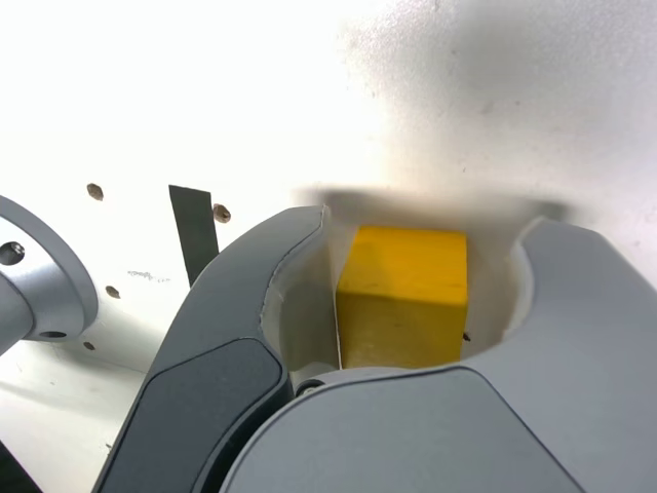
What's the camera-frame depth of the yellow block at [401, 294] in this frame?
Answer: 0.12 m
